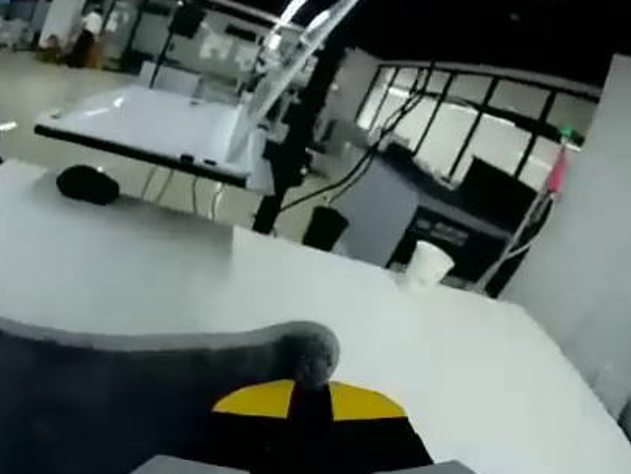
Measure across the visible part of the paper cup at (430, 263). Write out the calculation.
Real span: about 7.8 cm
Opposite edges: (417, 290), (438, 248)
Apparent span = sqrt((438 - 417)^2 + (290 - 248)^2) = 47 px
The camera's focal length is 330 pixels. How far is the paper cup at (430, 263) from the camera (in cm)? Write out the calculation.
Depth = focal length * real span / apparent span = 330 * 7.8 / 47 = 54.8 cm
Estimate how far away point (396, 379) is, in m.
0.33
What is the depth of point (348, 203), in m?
2.64
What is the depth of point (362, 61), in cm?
539.9
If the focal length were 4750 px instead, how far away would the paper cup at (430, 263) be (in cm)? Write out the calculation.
Depth = focal length * real span / apparent span = 4750 * 7.8 / 47 = 788.3 cm
